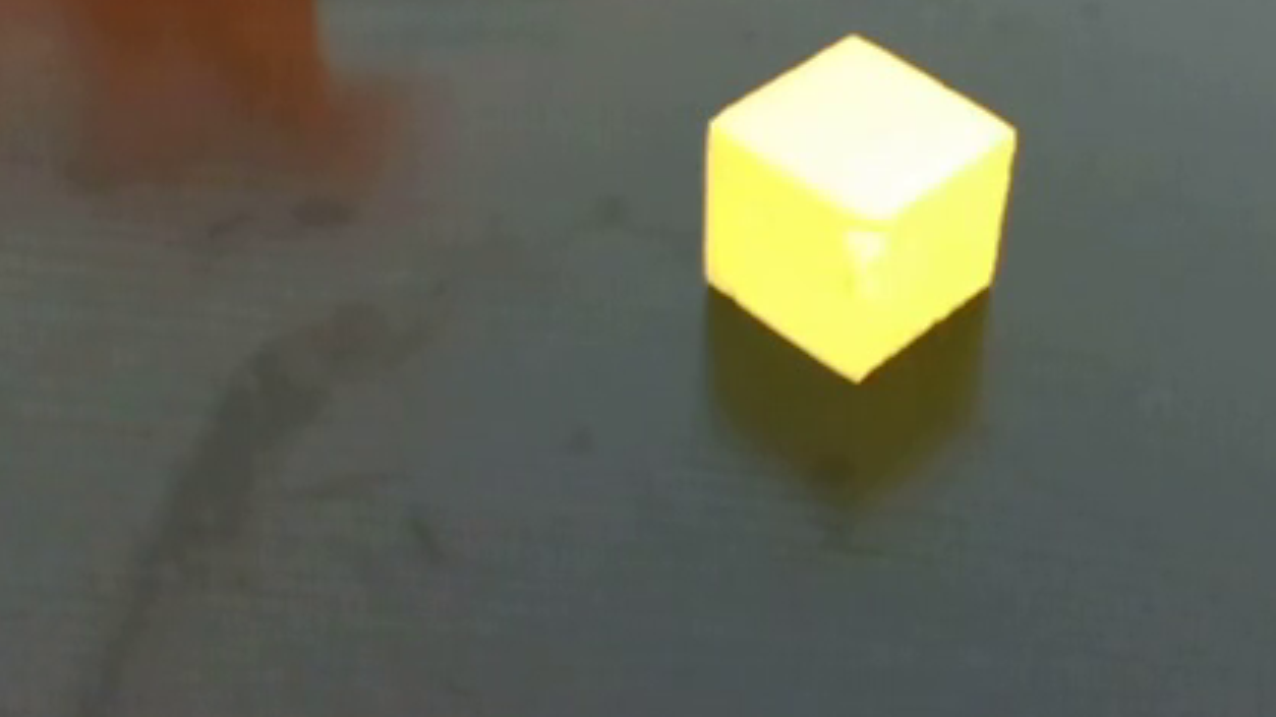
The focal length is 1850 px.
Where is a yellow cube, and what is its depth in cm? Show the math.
Location: (859, 184)
Opposite edges: (770, 324), (932, 80)
Size in pixels = √((932 - 770)² + (324 - 80)²) = 293 px
Real size ≈ 4.9 cm
Depth = focal length × real size / size in pixels = 1850 × 4.9 / 293 = 30.9 cm
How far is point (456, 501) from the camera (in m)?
0.28
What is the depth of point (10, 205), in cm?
32.1
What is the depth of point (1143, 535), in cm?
29.0
